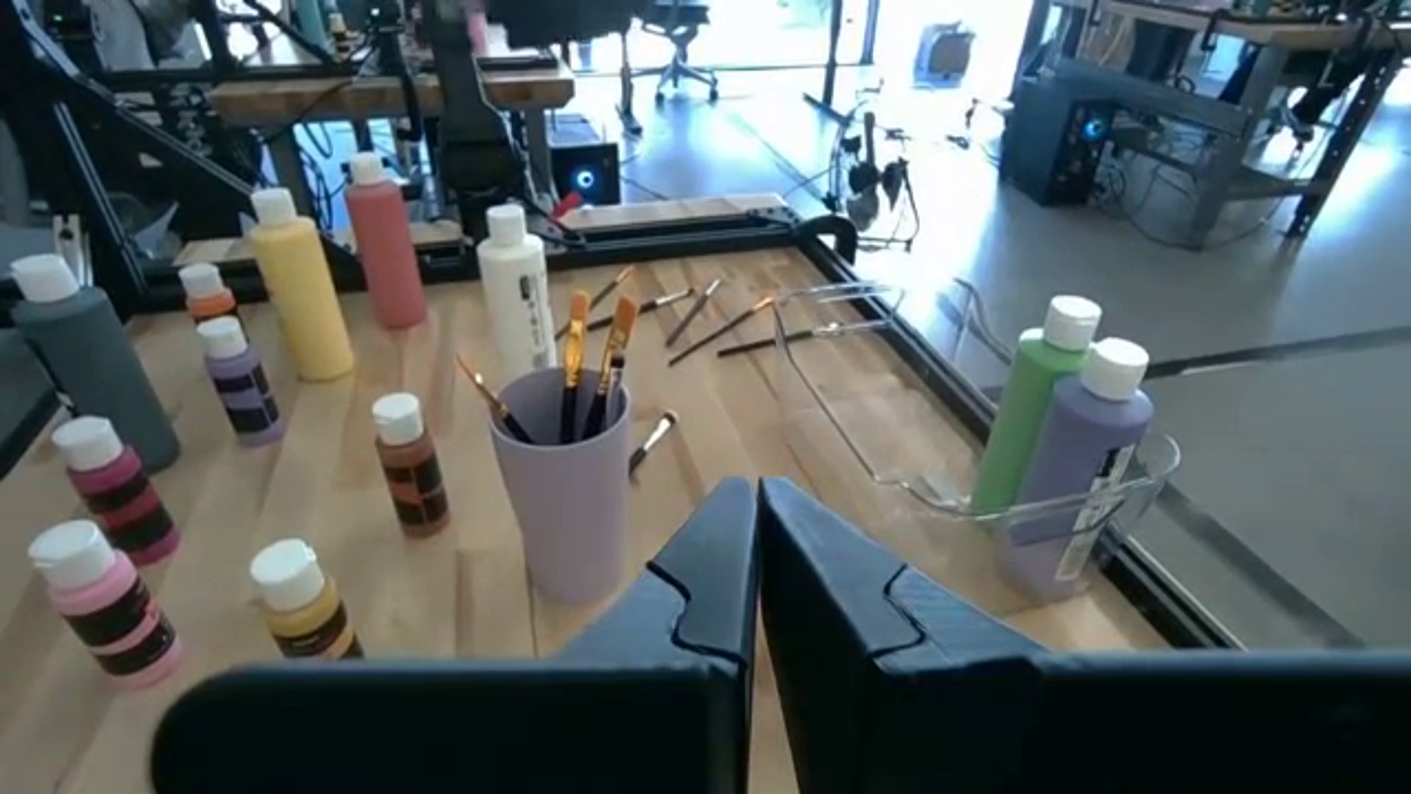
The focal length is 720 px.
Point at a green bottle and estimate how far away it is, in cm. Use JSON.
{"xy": [1050, 353], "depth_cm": 41.1}
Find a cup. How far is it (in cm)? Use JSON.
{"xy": [565, 477], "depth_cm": 36.9}
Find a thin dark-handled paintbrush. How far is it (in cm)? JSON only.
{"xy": [508, 420], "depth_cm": 39.0}
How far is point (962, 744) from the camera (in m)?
0.04
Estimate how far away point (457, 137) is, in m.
0.71
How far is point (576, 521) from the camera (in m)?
0.39
